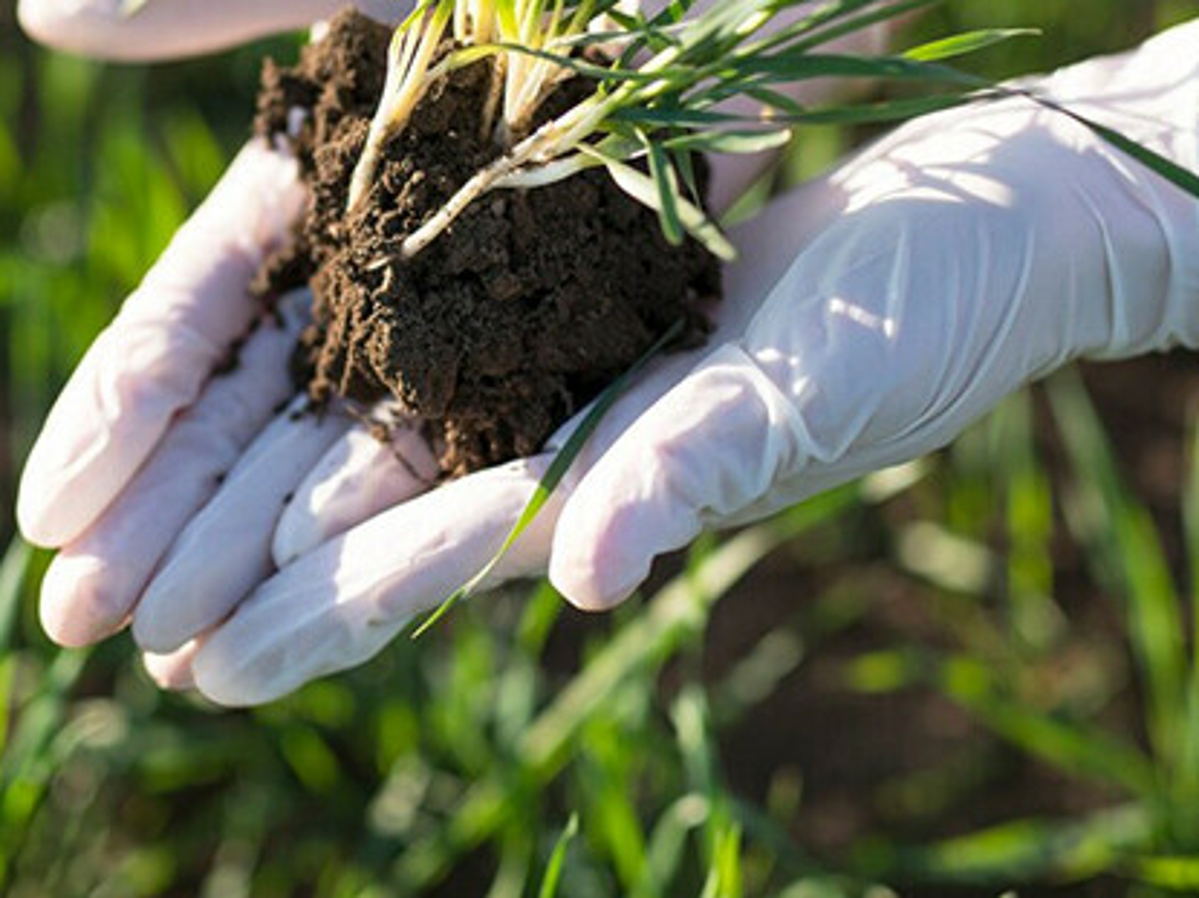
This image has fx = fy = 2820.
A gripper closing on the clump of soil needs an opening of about 78 millimeters.
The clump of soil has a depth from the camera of 488 millimeters.
